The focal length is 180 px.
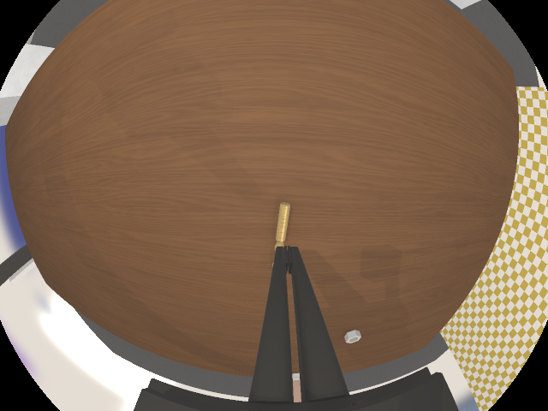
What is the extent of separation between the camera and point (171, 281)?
8.68 inches

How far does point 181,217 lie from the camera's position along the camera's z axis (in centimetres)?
18.4

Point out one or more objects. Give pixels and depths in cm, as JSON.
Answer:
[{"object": "nut", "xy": [352, 335], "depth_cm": 24.7}]

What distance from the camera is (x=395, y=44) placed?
11.1 centimetres

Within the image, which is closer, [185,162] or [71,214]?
[185,162]

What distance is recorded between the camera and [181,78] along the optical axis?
0.438 ft

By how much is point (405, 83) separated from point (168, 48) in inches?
9.79

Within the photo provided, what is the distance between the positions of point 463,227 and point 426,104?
0.21 metres

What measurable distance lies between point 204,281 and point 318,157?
201 millimetres

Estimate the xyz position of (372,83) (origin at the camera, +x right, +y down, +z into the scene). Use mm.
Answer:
(94, -116, 132)

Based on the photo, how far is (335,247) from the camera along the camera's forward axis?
19.2 cm

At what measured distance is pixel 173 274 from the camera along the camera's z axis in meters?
0.21

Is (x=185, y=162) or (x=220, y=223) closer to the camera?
(x=185, y=162)

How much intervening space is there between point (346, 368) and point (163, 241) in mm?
538

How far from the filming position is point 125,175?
16.8 centimetres

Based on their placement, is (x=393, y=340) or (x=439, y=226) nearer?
(x=439, y=226)

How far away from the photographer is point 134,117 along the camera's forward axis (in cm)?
14.5

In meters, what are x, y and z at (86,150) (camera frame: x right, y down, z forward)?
(-0.265, -0.078, 0.155)
